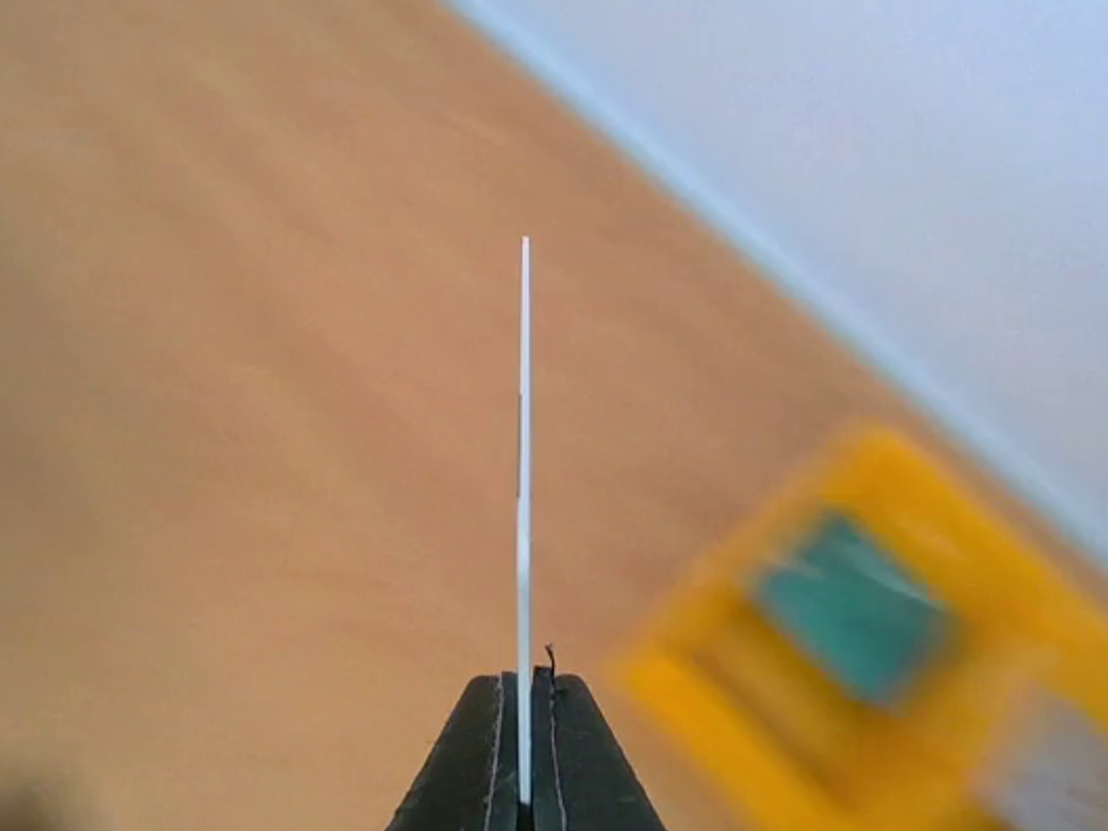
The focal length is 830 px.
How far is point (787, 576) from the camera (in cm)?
41.6
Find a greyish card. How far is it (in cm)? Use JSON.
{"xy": [1081, 794], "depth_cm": 38.2}
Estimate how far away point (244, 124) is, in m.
0.509
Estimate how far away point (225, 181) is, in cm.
48.3
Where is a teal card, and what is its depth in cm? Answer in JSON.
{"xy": [855, 607], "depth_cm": 41.5}
